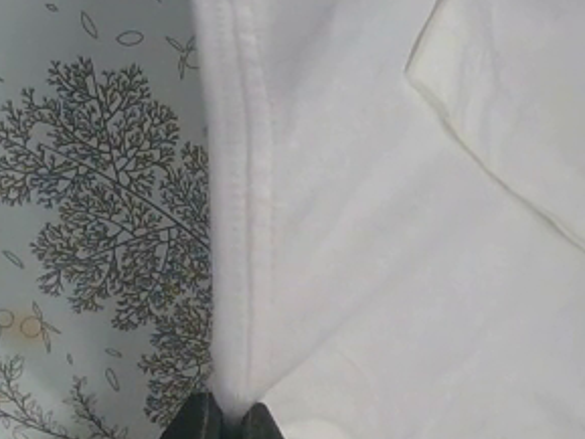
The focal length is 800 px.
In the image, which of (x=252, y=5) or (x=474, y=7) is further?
(x=474, y=7)

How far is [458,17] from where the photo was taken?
0.859 ft

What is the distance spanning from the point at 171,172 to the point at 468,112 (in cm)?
10.1

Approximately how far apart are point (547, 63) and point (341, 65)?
0.08 m

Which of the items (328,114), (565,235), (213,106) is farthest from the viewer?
(565,235)

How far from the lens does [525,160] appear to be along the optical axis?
0.947 ft

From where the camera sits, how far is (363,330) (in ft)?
0.92

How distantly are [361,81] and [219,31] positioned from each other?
5.1 cm

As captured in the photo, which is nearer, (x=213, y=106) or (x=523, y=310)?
(x=213, y=106)

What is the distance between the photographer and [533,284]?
30.9 centimetres

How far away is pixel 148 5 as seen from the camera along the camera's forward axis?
0.23 meters

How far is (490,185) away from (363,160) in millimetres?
54

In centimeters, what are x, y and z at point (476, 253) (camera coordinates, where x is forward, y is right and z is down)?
(29.4, 6.6, 1.3)

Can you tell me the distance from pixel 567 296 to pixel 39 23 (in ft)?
0.72

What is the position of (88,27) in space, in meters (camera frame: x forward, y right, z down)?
(0.230, -0.058, -0.054)

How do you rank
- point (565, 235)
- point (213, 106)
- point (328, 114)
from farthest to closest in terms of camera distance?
1. point (565, 235)
2. point (328, 114)
3. point (213, 106)

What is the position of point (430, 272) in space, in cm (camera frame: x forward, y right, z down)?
(28.8, 4.9, 1.9)

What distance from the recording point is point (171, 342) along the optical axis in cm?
26.3

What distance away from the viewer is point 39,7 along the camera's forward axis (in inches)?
8.81

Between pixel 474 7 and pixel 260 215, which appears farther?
pixel 474 7

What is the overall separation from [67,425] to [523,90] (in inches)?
7.52

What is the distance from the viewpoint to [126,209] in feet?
0.81

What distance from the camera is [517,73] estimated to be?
278 millimetres
